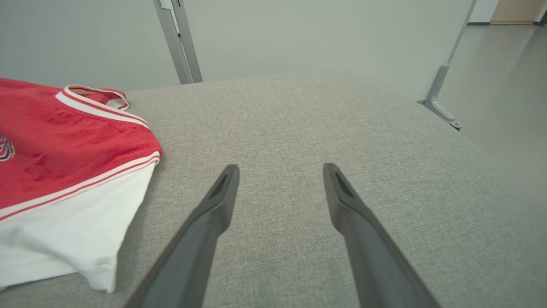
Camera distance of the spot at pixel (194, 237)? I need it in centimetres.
6.9 centimetres.
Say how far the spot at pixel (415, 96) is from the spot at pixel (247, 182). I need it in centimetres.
101.4 centimetres.
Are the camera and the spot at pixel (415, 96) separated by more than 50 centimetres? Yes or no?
Yes.
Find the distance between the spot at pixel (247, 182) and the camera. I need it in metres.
0.208 metres.
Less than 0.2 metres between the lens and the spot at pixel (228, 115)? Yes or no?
No.
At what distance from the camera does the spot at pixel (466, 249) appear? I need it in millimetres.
162 millimetres.
